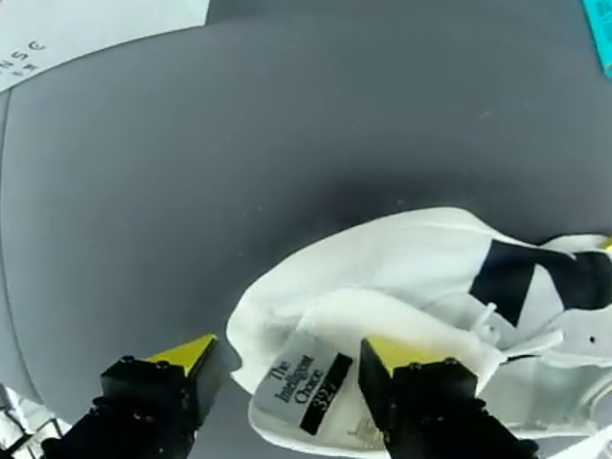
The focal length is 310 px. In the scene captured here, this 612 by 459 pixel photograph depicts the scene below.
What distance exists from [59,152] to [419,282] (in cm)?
26.2

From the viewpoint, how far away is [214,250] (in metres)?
0.176

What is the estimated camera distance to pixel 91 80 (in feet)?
0.553

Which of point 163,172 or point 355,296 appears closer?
point 355,296

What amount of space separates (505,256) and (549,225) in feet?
0.260

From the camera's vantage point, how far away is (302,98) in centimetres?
16.3

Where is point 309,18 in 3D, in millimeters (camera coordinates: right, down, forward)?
(4, -131, 156)

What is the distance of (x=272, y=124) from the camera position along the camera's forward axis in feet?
0.543

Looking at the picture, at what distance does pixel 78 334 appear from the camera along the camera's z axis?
0.193 metres

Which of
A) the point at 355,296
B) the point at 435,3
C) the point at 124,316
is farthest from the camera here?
the point at 124,316

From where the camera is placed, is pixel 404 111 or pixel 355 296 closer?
pixel 355 296

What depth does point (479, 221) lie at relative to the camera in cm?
15.4

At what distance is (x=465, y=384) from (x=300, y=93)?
0.161 meters

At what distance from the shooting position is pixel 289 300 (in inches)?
5.20

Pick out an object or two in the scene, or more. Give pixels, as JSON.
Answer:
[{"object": "labelled tongue", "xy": [306, 393]}]

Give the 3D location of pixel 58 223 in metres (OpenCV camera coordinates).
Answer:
(-0.196, -0.004, 0.183)

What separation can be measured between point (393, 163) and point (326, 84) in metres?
0.059

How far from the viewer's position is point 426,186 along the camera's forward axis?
0.537ft
